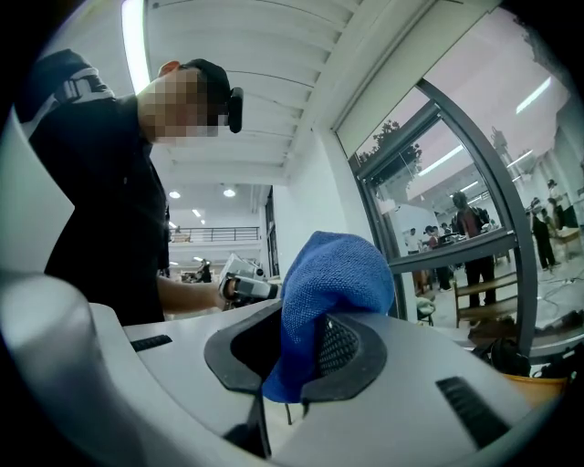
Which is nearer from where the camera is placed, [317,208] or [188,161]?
[317,208]

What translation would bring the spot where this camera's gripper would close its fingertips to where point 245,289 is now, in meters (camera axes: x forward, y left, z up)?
(0.117, 0.085, -0.047)

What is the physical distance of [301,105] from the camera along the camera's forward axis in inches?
51.00

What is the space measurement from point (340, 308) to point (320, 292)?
19 mm

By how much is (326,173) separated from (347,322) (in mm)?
1310

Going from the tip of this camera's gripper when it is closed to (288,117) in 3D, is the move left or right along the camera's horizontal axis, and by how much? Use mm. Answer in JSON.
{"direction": "left", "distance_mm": 105}

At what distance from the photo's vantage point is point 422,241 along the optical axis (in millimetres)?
711

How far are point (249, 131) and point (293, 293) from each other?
2.149 m

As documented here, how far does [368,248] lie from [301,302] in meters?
0.055

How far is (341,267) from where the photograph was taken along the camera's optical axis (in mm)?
77

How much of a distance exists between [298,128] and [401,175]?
1408 millimetres

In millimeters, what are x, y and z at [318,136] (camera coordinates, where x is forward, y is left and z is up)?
(1283, -226, 1024)

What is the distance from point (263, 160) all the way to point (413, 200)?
2.172m

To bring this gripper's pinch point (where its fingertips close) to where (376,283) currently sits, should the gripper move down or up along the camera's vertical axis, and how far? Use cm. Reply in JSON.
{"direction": "up", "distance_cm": 2.2}

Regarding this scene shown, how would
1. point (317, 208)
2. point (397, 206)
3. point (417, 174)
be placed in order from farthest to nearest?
1. point (317, 208)
2. point (397, 206)
3. point (417, 174)

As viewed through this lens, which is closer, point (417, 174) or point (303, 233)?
point (417, 174)

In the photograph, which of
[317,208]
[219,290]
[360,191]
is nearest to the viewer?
[219,290]

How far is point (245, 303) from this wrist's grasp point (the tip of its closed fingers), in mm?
190

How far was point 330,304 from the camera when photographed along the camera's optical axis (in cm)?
7.8

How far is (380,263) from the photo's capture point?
83 millimetres

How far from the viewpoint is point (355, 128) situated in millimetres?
1064

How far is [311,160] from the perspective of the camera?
147.5cm

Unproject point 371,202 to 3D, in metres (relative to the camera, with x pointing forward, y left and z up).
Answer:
(1.064, -0.623, 0.258)

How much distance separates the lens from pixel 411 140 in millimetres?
668

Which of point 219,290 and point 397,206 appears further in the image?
point 397,206

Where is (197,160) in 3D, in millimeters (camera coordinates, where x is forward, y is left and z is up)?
(1816, 1641, 1192)

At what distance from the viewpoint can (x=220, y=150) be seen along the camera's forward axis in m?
1.758
